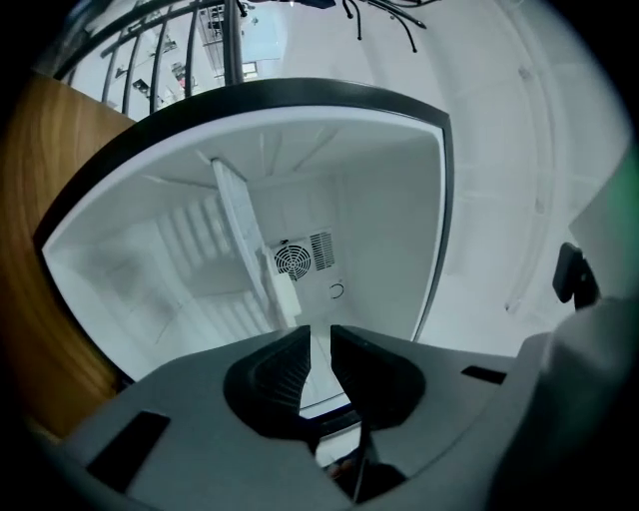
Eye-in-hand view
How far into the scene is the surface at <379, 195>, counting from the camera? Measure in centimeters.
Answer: 20.8
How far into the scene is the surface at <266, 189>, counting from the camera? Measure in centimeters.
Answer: 25.6
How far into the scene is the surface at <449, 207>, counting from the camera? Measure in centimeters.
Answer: 13.5
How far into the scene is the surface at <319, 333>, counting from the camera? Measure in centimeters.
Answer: 35.9
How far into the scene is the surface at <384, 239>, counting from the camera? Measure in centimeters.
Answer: 22.3
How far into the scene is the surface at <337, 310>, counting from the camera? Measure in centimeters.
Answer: 39.9
